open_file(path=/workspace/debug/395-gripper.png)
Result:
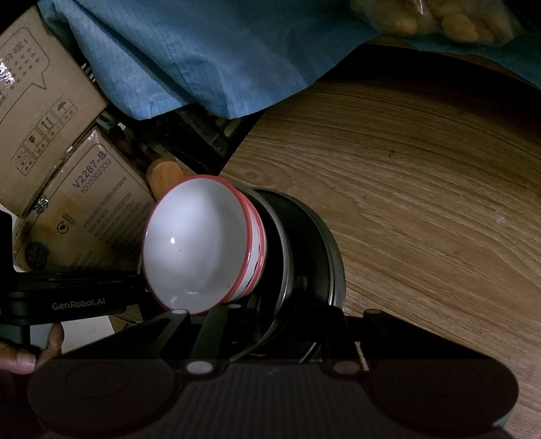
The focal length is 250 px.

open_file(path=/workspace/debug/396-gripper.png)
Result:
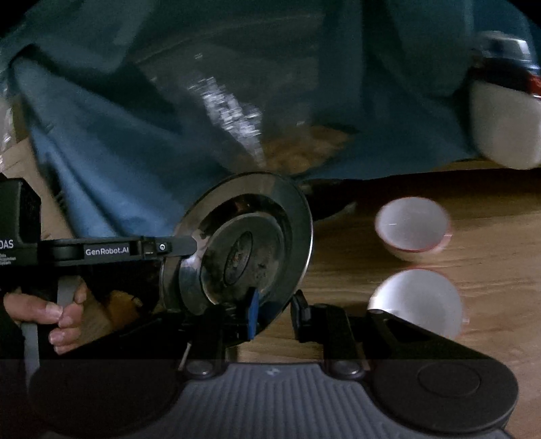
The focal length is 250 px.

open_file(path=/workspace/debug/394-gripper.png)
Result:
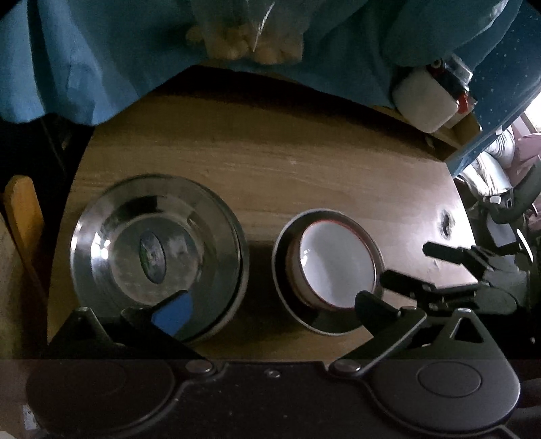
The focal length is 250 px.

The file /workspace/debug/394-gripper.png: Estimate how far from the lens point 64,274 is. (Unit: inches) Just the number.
7.1

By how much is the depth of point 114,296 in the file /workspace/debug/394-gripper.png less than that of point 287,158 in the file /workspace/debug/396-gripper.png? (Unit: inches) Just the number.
4.7

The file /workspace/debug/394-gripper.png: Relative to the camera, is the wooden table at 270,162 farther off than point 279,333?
yes

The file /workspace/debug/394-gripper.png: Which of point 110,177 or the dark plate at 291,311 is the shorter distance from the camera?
dark plate at 291,311

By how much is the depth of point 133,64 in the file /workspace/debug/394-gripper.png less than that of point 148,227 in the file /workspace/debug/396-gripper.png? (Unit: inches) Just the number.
3.4

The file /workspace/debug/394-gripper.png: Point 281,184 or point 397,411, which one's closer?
point 397,411

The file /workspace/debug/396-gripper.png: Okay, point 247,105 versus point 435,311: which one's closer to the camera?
point 435,311

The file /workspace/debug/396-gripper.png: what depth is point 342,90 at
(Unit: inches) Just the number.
10.6

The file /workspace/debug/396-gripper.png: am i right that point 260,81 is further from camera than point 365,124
no

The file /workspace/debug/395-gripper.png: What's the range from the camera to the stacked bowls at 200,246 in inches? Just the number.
5.9

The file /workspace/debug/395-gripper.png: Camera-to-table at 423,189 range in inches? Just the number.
6.5

